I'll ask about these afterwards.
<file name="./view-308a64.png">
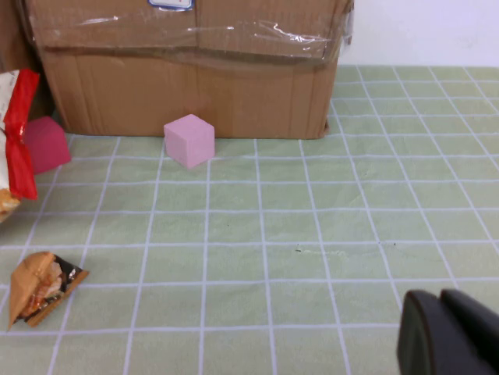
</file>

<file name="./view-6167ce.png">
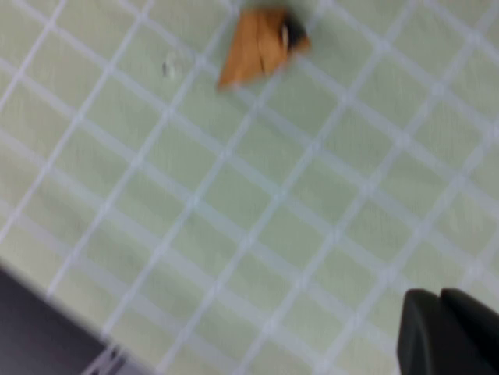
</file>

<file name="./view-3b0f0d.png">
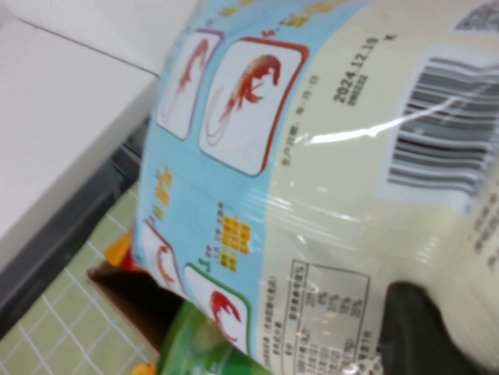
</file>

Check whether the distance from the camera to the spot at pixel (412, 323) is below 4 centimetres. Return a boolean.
False

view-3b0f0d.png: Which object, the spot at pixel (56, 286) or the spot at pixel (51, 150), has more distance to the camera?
The spot at pixel (51, 150)

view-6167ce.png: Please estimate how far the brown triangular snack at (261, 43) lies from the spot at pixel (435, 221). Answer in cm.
17.0 centimetres

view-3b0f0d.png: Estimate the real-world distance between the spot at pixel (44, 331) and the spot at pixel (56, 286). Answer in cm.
4.8 centimetres

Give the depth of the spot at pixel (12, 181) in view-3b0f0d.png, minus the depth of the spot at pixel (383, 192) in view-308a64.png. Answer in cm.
20.9 centimetres

